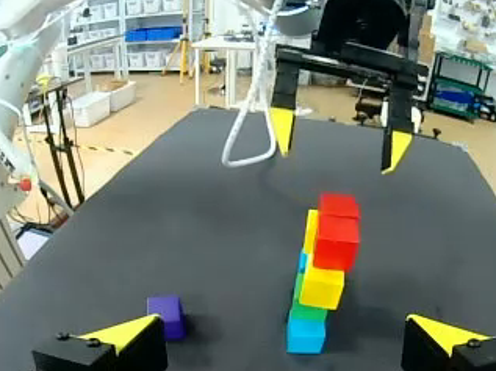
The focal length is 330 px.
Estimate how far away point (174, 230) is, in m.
0.40
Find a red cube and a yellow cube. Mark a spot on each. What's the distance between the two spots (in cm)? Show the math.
Red cube: at (337, 243), depth ≈ 23.6 cm
Yellow cube: at (323, 287), depth ≈ 24.4 cm
Gap across the image ≈ 3.6 cm
Depth gap = 24.4 − 23.6 = 0.8 cm
Distance = √(gap across the image² + depth gap²) = √(3.6² + 0.8²) = 3.7 cm
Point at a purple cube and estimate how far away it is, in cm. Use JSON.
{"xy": [158, 306], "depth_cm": 27.1}
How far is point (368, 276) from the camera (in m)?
0.37
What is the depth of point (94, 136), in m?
2.38
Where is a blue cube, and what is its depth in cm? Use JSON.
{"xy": [305, 334], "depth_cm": 26.7}
